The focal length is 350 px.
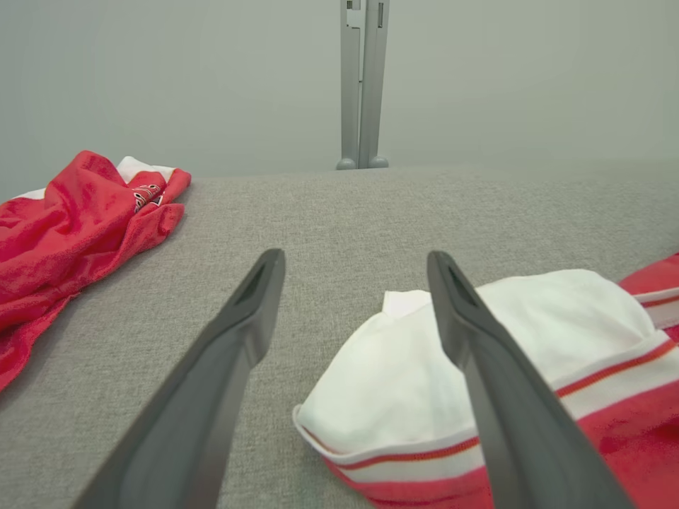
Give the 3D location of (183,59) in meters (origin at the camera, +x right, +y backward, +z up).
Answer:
(-0.250, -0.541, 0.314)

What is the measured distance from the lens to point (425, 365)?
0.139 metres

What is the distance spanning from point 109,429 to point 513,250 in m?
0.260

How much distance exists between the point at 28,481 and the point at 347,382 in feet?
0.456

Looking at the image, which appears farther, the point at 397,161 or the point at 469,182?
the point at 397,161

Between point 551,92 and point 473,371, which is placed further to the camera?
point 551,92

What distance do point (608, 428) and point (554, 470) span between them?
103 mm

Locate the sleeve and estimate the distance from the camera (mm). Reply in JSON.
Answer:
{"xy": [544, 326], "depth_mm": 147}

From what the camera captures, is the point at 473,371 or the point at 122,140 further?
the point at 122,140

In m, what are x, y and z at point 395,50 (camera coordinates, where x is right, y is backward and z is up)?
(0.097, -0.580, 0.354)

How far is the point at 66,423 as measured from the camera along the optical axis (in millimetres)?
157

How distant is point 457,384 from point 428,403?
0.54 inches

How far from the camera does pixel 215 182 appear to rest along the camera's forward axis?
1.167 feet

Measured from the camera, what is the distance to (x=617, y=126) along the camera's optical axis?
2.402ft

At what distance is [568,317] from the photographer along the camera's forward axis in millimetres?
148

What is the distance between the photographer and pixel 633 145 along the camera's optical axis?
770 millimetres

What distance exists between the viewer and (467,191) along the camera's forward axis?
32.4 cm

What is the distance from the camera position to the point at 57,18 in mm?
479
